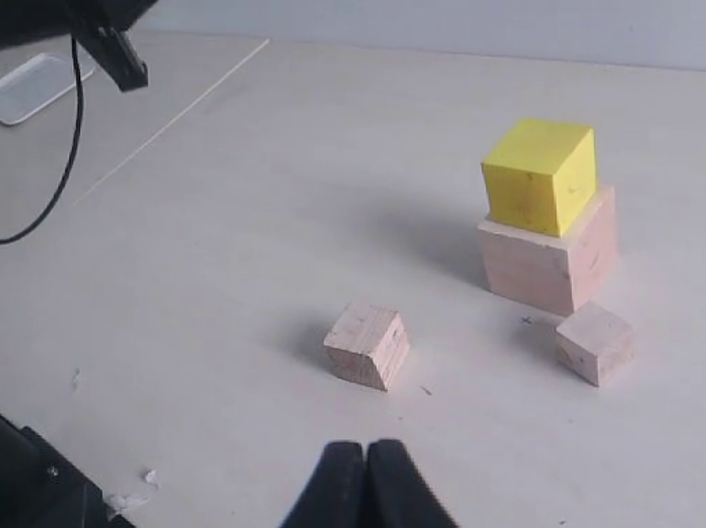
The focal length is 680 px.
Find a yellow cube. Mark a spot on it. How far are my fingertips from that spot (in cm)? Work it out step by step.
Where the fingertips would meet: pixel (365, 493), depth ≈ 12.0 cm
Yellow cube: pixel (539, 170), depth ≈ 49.0 cm
Forward = object depth − fingertip depth = 49.0 − 12.0 = 37.0 cm
Right of the fingertips ≈ 12.9 cm
Down from the fingertips ≈ -12.8 cm
Straight-line distance = √(forward² + right² + down²) = √(37.0² + 12.9² + (-12.8)²) = 41.2 cm
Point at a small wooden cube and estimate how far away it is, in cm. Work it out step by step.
Position in the image: (366, 343)
Opposite edges: (328, 333), (406, 356)
Span in the image = √((406 − 328)² + (356 − 333)²) = 81 px
True span ≈ 7.1 cm
Distance from the camera = focal length × true span / span in the image = 680 × 7.1 / 81 = 59.6 cm
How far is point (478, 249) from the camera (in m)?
0.658
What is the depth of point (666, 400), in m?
0.494
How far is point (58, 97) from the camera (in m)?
1.257
